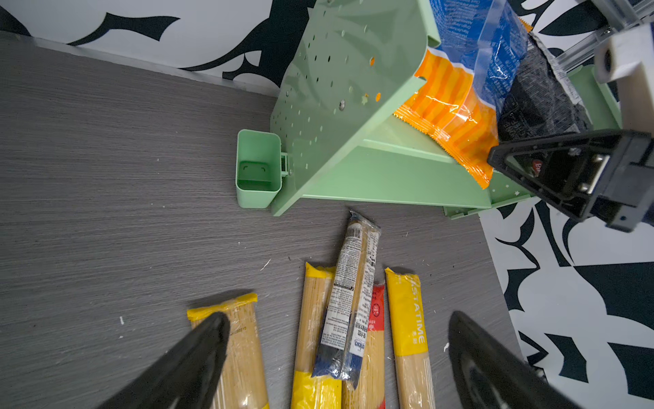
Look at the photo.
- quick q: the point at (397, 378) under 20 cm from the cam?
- no
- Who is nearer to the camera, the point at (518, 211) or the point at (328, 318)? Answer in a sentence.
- The point at (328, 318) is the nearer one.
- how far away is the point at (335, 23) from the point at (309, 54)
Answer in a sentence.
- It comes to 6.7 cm.
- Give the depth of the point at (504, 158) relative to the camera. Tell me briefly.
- Approximately 21.0 cm.
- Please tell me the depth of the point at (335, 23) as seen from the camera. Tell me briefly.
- Approximately 23.3 cm.
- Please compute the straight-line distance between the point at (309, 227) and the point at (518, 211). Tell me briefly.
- About 65.5 cm, straight-line.
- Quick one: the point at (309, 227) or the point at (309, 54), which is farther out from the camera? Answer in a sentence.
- That's the point at (309, 227).
